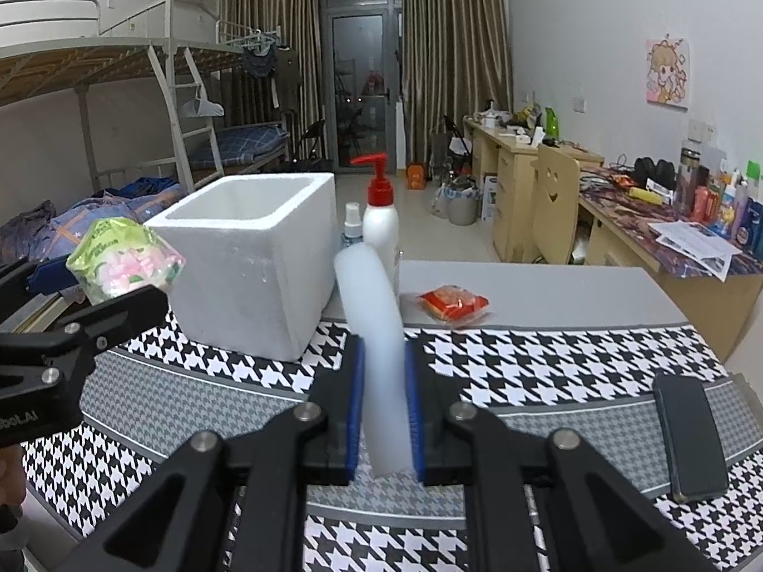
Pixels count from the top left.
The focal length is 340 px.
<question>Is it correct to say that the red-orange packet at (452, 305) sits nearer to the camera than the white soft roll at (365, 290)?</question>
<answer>no</answer>
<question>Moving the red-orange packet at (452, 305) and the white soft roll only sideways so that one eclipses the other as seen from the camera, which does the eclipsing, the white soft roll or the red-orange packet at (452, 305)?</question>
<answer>the white soft roll</answer>
